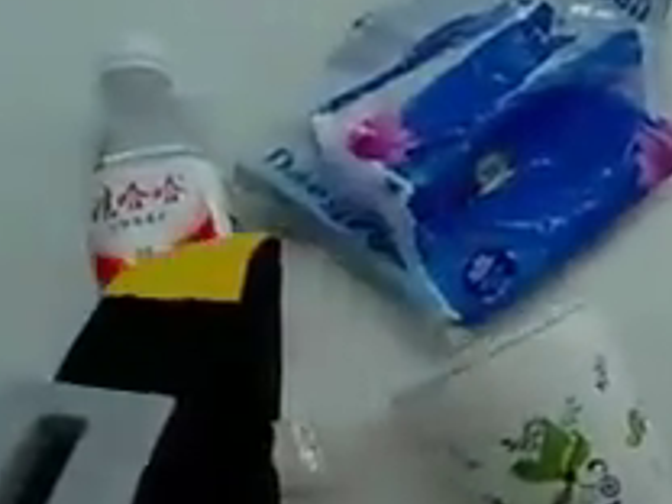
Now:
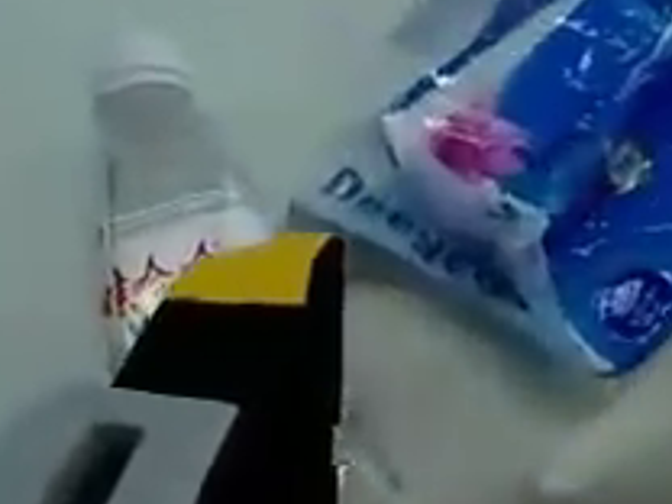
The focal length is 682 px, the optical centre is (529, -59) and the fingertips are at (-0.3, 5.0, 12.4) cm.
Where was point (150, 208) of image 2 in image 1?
[135, 150]
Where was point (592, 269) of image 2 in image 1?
[456, 244]
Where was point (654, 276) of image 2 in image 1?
[503, 255]
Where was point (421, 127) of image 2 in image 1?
[341, 126]
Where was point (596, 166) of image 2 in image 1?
[465, 167]
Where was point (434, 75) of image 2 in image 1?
[356, 90]
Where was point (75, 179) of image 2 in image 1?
[69, 142]
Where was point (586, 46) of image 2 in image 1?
[475, 80]
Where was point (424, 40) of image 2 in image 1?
[352, 63]
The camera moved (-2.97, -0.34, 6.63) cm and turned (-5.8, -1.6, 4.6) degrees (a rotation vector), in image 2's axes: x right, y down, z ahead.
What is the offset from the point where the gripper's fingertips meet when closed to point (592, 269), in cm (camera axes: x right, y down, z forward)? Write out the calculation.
Match in image 1: (456, 244)
Lens distortion: large, but it mostly cancels out here
Corrected for the turn = (456, 244) rotated by (5.8, 1.6, -4.6) degrees = (498, 168)
Disparity in y = 168 - 269 = -101 px
Pixels from centre = 168 - (-59) = 227 px
Depth = (focal length × move down - pixels from centre × move ahead) / disparity = (682 × (-0.34) - 227 × 6.63) / (-101) = (-231.88 - 1505.01) / (-101) = -1736.89 / (-101) = 17.2 cm
Right of the camera ≈ 1.8 cm
Down from the camera ≈ 9.1 cm
From the fingertips = (right, down, depth) - fingertips = (1.8, 9.1, 17.2) - (-0.3, 5.0, 12.4) = (2.1, 4.1, 4.8) cm
Would closing now pinch that exact spot? no
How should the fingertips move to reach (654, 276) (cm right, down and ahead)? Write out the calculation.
Match in image 1: (503, 255)
Lens distortion: too large to triangulate
Estimated depth ≈ 17.3 cm
Right of the camera ≈ 3.5 cm
Down from the camera ≈ 9.4 cm
From the fingertips = (right, down, depth) - fingertips = (3.5, 9.4, 17.3) - (-0.3, 5.0, 12.4) = (3.8, 4.4, 4.9) cm
Would closing now pinch that exact spot? no
